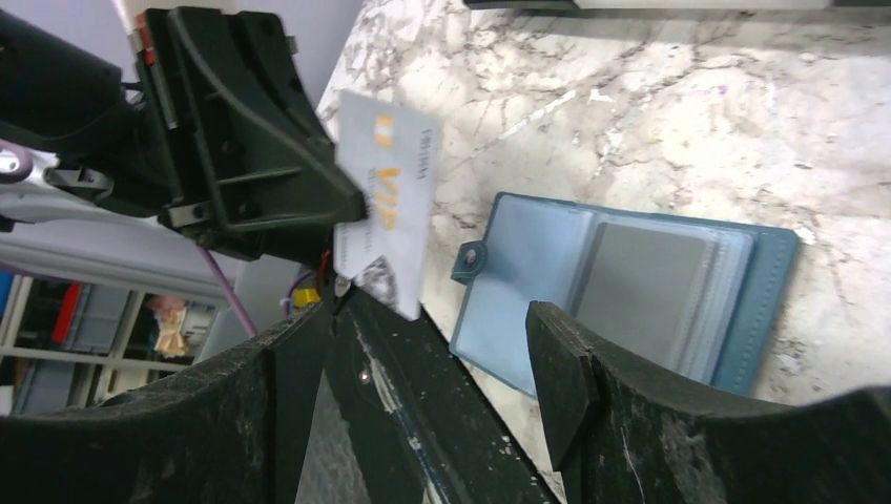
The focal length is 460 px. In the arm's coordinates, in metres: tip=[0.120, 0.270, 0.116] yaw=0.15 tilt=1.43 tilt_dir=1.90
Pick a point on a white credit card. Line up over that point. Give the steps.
White credit card: at (391, 137)
Spot straight below the gripper: (608, 359)
Error right in the picture ≈ -0.001 m
Error up in the picture ≈ 0.065 m
Picture right, in the arm's axes = (cos(yaw), sin(yaw)) = (cos(0.15), sin(0.15)) = (0.989, 0.149)
Picture up, in the arm's axes = (-sin(yaw), cos(yaw)) = (-0.149, 0.989)
Move = error right * picture right + error up * picture up = -0.001 * (0.989, 0.149) + 0.065 * (-0.149, 0.989) = (-0.011, 0.064) m
Goal = tip + move = (0.120, 0.270) + (-0.011, 0.064) = (0.109, 0.334) m
Length of the move = sqrt((-0.011)^2 + 0.064^2) = 0.065 m
Lined up to begin with (within 0.02 m)? 0.065 >= 0.02, so no
